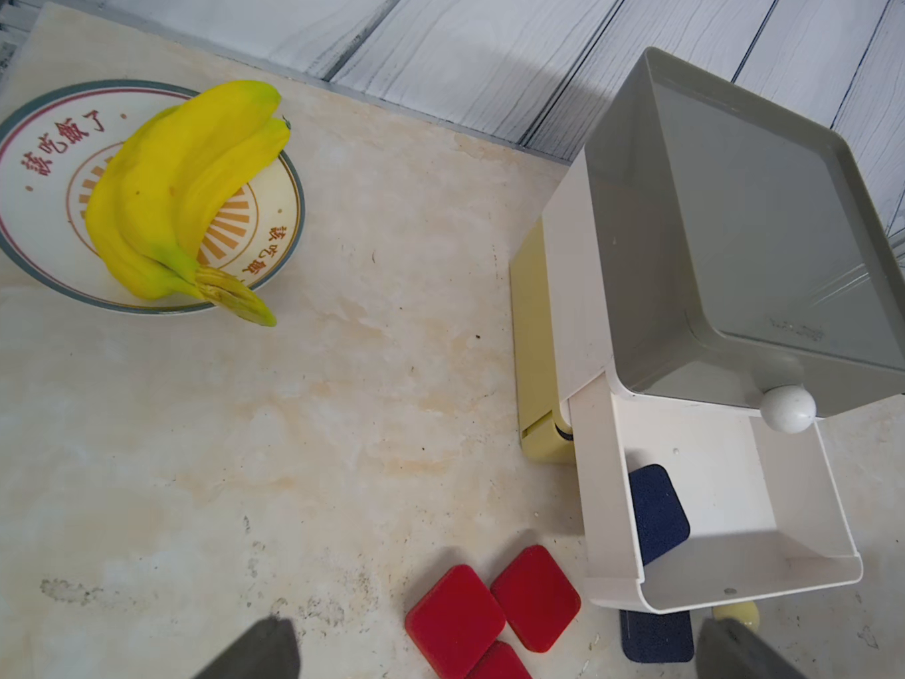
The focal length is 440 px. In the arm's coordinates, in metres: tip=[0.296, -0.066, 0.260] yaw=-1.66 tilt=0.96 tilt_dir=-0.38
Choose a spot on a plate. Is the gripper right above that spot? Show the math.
Plate: at (30, 232)
Where the gripper would land: (349, 609)
Error right in the picture ≈ -0.237 m
Error up in the picture ≈ 0.218 m
Picture right, in the arm's axes = (cos(yaw), sin(yaw)) = (cos(-1.66), sin(-1.66)) = (-0.089, -0.996)
Picture up, in the arm's axes = (-sin(yaw), cos(yaw)) = (0.996, -0.089)
Move = error right × picture right + error up × picture up = -0.237 × (-0.089, -0.996) + 0.218 × (0.996, -0.089) = (0.238, 0.217) m
Goal = tip + move = (0.296, -0.066) + (0.238, 0.217) = (0.534, 0.151) m
Distance to move = √(0.238² + 0.217²) = 0.322 m
Lined up (within 0.02 m)? 0.322 ≥ 0.02, so no
